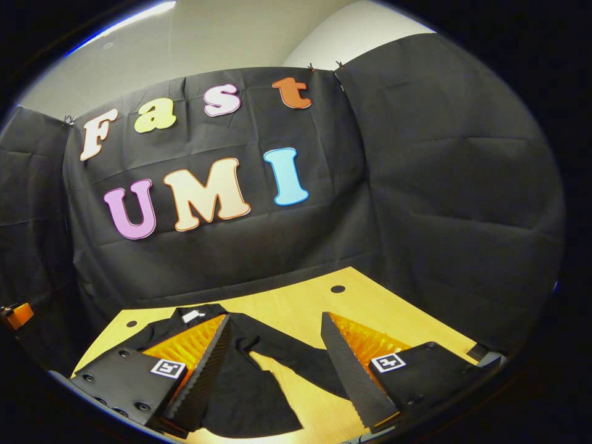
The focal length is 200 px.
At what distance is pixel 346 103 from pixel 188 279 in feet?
4.523

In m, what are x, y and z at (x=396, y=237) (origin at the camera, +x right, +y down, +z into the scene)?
(0.533, 0.076, 0.984)

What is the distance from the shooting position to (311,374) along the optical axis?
31.2cm

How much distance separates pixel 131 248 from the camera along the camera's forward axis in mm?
736

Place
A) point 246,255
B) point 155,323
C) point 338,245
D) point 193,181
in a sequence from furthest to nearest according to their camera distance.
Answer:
point 338,245, point 246,255, point 193,181, point 155,323

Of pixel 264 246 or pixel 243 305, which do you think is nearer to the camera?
pixel 243 305

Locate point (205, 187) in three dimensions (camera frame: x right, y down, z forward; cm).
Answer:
(-39.4, -18.3, 83.2)

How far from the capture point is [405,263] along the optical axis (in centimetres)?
95.1

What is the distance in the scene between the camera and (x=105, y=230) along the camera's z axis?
677 mm

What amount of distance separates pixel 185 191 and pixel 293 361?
84.6 cm

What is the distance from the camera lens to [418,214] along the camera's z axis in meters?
0.837

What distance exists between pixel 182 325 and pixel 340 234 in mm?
870

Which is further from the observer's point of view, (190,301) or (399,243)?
(399,243)

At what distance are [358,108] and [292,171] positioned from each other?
0.583 meters

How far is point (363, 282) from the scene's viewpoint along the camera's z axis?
0.698 m

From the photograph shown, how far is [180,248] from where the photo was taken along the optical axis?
2.693ft

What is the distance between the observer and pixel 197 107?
2.561ft

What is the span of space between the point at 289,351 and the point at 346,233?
2.518 feet

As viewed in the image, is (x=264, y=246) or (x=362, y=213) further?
(x=362, y=213)

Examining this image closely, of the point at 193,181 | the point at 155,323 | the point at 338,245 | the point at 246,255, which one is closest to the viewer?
the point at 155,323

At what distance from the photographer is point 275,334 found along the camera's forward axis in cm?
47.0

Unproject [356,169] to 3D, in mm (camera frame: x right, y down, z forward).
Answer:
(330, -323, 1028)

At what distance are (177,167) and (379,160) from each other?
975mm
